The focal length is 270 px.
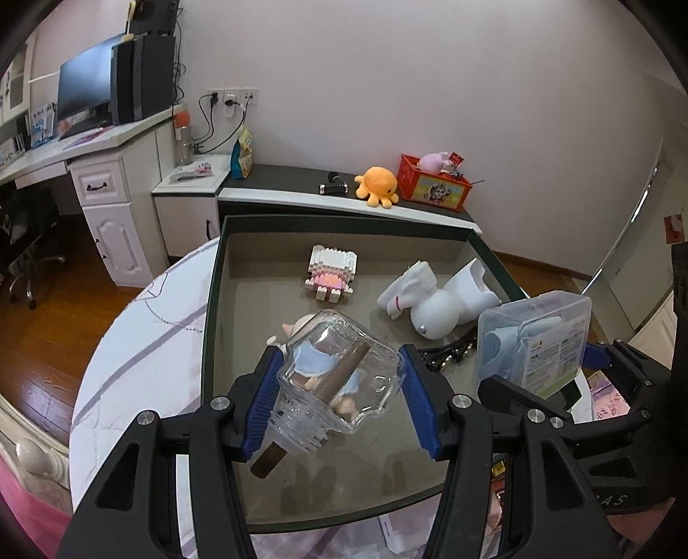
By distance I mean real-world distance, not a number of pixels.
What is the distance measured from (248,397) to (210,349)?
3.08 inches

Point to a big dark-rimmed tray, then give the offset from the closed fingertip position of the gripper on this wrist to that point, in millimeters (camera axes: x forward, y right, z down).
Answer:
(211, 301), offset (26, -81, -23)

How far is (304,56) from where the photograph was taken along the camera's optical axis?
0.830 metres

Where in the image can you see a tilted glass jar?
[340, 383]

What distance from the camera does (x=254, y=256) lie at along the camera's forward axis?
24.2 centimetres

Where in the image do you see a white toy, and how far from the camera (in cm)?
[434,297], 21.1 cm

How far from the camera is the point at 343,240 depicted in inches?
10.27

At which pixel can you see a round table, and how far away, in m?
[142, 357], 0.164 m

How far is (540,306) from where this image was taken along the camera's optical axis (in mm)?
112

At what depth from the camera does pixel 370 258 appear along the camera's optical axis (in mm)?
282

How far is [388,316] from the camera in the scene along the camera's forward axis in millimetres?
243

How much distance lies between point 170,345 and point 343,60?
4.052 feet

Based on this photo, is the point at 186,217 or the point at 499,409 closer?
the point at 499,409

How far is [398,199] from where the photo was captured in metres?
1.153

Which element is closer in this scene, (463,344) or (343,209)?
(463,344)

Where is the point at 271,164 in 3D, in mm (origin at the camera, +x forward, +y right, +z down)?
(1194, -330, -585)

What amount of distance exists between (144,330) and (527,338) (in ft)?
0.881

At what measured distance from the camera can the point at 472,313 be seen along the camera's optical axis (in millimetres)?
222

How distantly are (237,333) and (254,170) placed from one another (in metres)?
1.115

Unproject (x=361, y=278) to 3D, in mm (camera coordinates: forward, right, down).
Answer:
(271, 25, -4)

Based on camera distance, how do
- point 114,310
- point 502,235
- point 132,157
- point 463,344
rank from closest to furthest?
point 463,344 → point 132,157 → point 114,310 → point 502,235
